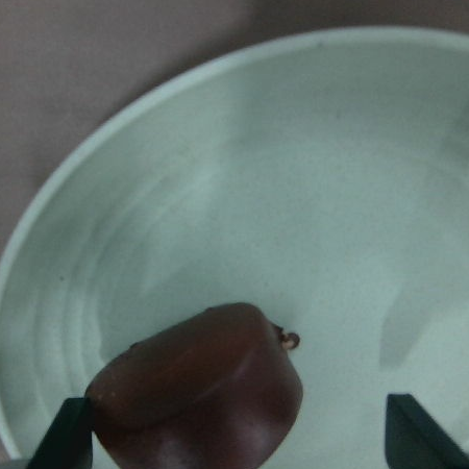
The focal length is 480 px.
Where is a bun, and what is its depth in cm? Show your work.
Location: (200, 390)
Edge pixels: (107, 451), (291, 363)
Apparent size = sqrt((291 - 107)**2 + (451 - 363)**2) = 204 px
True size ~ 5.7 cm
Depth = focal length * true size / apparent size = 480 * 5.7 / 204 = 13.4 cm
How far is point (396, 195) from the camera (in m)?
0.14
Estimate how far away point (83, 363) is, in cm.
15.9
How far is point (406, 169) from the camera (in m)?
0.14
